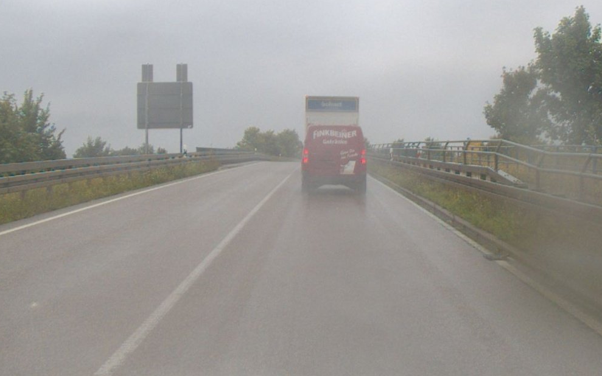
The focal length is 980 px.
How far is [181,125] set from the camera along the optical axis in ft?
175

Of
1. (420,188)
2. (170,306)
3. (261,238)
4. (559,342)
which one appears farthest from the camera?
(420,188)

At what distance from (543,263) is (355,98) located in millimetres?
34577

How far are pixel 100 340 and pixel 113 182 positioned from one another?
21165 mm

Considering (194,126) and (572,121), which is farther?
(194,126)

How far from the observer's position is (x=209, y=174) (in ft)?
144

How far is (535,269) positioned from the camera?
11.1 metres

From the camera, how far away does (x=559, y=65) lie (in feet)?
127

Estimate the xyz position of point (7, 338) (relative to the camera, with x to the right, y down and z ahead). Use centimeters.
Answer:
(-221, 108, 755)

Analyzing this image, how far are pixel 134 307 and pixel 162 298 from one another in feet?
1.69

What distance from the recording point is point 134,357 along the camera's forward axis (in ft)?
22.6

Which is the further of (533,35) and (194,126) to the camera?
(194,126)

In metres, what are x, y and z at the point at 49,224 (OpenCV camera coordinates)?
(-4.33, 0.59, 17.12)

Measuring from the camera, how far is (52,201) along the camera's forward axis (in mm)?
21385

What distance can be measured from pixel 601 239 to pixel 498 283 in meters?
2.04

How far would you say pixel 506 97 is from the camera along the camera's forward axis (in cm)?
5902

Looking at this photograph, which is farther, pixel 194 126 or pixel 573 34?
pixel 194 126

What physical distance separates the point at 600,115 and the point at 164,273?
2900 cm

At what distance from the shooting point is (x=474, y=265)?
39.6 ft

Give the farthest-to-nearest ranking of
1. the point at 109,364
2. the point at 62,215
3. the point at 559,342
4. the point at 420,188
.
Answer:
the point at 420,188 → the point at 62,215 → the point at 559,342 → the point at 109,364

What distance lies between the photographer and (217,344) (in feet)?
24.0

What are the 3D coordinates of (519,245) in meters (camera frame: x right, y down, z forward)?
(3.01, 0.75, 13.51)

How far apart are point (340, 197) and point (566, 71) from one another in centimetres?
1491
